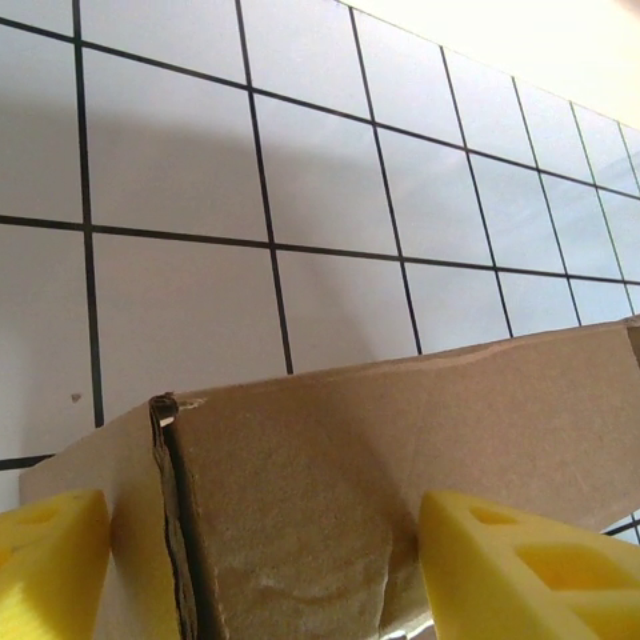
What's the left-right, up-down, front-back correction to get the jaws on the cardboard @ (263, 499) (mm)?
Right by 0 mm; up by 15 mm; back by 11 mm
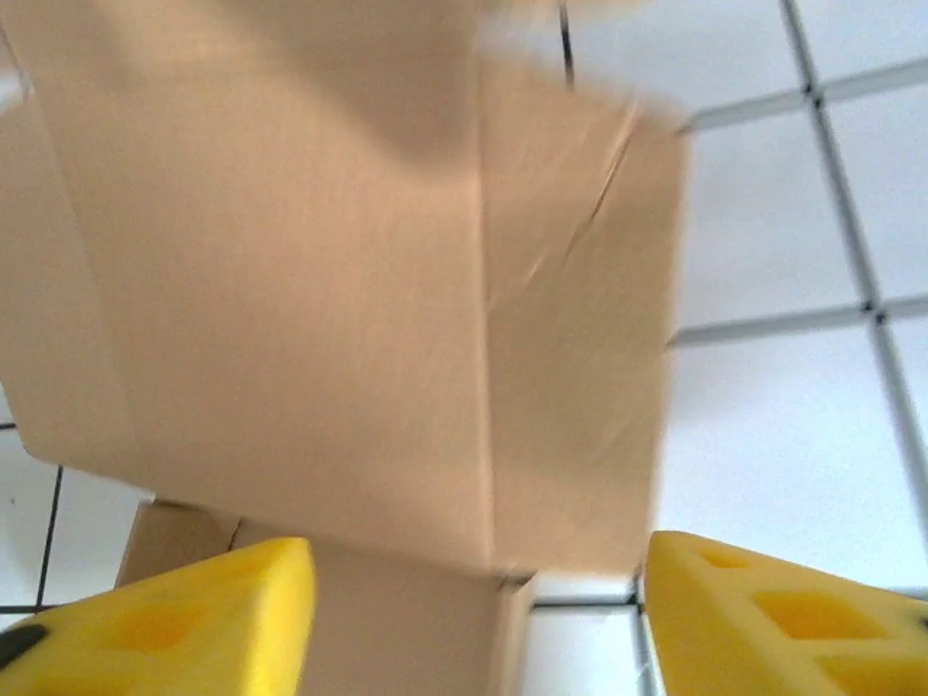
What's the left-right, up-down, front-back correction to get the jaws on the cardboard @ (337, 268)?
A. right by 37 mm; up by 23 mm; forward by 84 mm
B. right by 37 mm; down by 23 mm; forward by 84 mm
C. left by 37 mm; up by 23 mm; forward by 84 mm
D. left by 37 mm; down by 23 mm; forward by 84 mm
C. left by 37 mm; up by 23 mm; forward by 84 mm
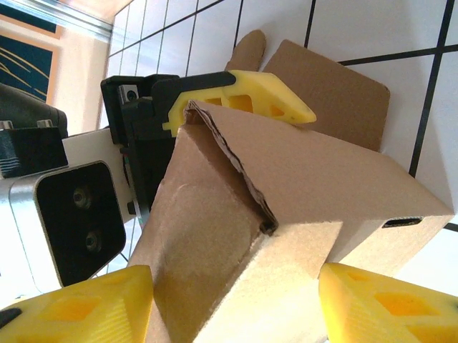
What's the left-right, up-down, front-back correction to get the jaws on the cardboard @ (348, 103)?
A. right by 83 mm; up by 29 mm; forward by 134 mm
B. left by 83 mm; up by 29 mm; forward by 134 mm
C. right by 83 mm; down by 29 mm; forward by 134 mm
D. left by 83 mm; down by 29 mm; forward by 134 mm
A. right by 83 mm; up by 29 mm; forward by 134 mm
